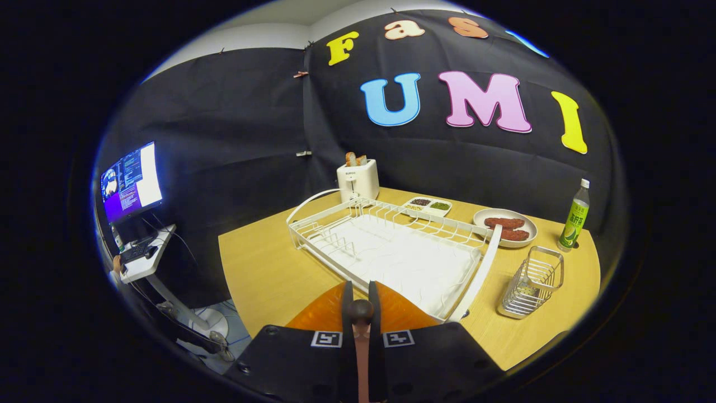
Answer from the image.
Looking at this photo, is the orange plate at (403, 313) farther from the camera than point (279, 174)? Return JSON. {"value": false}
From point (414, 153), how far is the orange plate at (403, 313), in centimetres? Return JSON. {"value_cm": 74.4}
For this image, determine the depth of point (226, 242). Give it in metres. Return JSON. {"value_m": 0.529}
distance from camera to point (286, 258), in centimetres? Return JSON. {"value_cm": 40.0}
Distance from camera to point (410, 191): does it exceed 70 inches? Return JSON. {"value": false}
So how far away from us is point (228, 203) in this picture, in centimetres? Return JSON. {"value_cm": 73.6}
